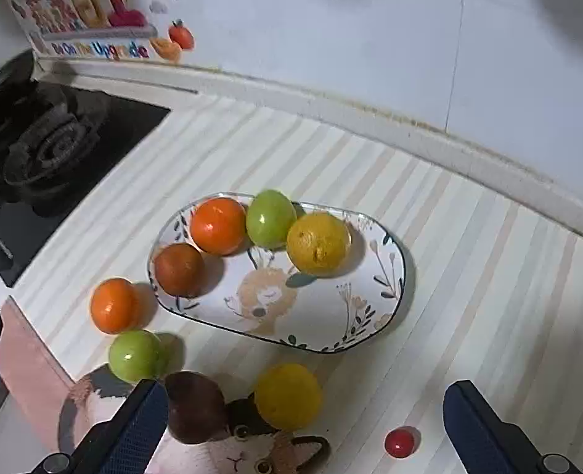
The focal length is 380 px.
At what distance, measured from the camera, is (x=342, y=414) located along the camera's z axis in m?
0.317

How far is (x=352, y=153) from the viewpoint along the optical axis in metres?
0.499

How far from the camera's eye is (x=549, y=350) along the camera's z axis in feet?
1.023

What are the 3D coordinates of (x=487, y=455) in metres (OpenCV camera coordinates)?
(0.049, 0.052, 0.073)

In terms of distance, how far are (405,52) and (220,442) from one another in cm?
45.1

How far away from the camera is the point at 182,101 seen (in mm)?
645

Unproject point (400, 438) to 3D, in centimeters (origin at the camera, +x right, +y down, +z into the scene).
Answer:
(9.2, 16.8, 28.0)

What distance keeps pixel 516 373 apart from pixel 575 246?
18.8 cm

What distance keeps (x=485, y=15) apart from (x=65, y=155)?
650mm

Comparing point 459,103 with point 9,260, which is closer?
point 459,103

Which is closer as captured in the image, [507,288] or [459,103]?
[507,288]

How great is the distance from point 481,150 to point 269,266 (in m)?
0.288

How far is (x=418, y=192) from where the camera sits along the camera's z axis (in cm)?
44.7

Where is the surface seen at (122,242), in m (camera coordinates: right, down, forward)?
(-0.227, 0.004, 0.478)

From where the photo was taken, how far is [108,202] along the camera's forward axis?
52.9 cm

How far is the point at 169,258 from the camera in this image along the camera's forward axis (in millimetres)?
371

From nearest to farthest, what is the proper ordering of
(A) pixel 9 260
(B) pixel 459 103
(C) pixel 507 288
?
1. (C) pixel 507 288
2. (B) pixel 459 103
3. (A) pixel 9 260

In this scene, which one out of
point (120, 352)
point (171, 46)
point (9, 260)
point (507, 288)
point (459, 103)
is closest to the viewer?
point (120, 352)

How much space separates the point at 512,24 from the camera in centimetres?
27.5

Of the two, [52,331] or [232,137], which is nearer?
[52,331]

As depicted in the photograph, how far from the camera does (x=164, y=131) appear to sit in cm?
60.2

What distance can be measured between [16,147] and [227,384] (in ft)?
2.121

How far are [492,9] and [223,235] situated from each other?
1.172 ft
